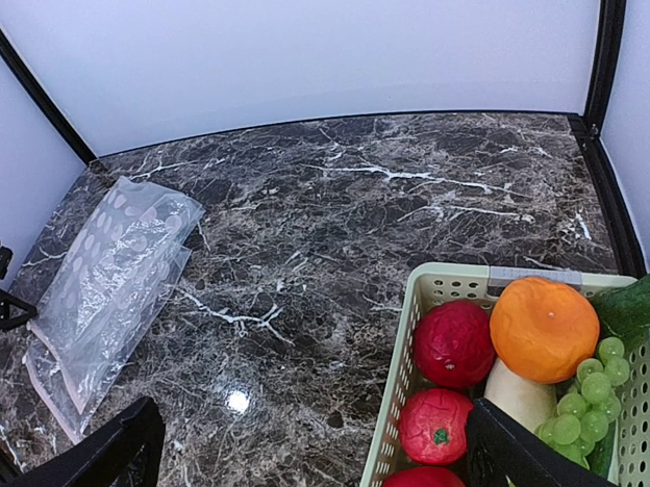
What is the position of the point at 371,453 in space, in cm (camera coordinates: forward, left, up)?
(20.5, -3.1, -13.7)

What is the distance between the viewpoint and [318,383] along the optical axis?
32.9 cm

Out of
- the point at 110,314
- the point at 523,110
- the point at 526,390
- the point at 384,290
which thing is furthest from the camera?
the point at 523,110

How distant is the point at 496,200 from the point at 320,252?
22.6 centimetres

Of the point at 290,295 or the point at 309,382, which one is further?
the point at 290,295

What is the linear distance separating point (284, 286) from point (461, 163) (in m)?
0.28

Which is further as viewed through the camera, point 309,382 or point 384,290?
point 384,290

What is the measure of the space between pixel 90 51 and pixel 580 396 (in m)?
0.92

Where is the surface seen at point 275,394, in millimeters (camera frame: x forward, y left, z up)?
(333, 49, -152)

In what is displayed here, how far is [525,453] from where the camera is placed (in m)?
0.06

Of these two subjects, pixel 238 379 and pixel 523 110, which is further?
pixel 523 110

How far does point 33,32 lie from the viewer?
526 mm

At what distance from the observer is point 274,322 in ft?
1.26

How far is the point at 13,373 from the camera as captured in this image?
440 millimetres

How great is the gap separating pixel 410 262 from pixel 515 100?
1.158ft

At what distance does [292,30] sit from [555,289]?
1.665ft

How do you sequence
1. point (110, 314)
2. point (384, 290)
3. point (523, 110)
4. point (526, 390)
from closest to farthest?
point (526, 390)
point (384, 290)
point (110, 314)
point (523, 110)

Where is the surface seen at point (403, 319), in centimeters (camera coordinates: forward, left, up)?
(26.0, -5.9, -5.7)

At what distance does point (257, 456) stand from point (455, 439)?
0.19m

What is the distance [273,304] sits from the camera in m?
0.40

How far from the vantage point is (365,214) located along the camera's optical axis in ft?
1.45

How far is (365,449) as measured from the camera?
0.917 feet

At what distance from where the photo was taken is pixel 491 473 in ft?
0.25
